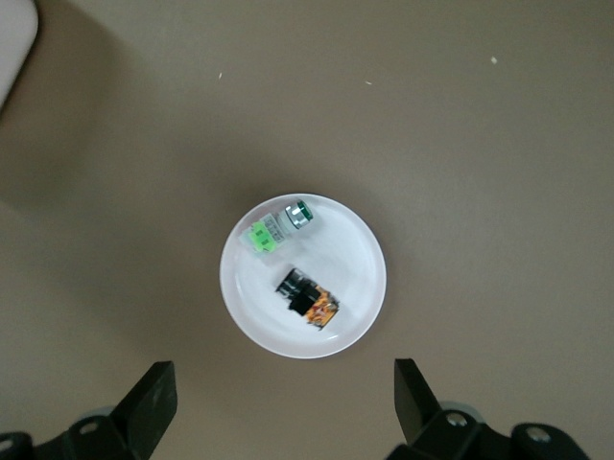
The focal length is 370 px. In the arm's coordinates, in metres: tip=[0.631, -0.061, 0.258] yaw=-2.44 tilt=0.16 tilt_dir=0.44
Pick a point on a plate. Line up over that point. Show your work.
Plate: at (336, 249)
Going straight down, the gripper lands at: (333, 267)
Gap right in the image ≈ 0.003 m
Gap up in the image ≈ 0.020 m
Image right, in the arm's axes = (cos(yaw), sin(yaw)) = (cos(-2.44), sin(-2.44)) = (-0.764, -0.645)
Image up, in the arm's axes = (-sin(yaw), cos(yaw)) = (0.645, -0.764)
Move = gap right × image right + gap up × image up = 0.003 × (-0.764, -0.645) + 0.020 × (0.645, -0.764) = (0.011, -0.017) m
New position = tip + move = (0.631, -0.061) + (0.011, -0.017) = (0.642, -0.078) m
Length of the move = √(0.011² + (-0.017)²) = 0.02025 m
Lined up already (within 0.02 m)? 0.02025 ≥ 0.02, so no
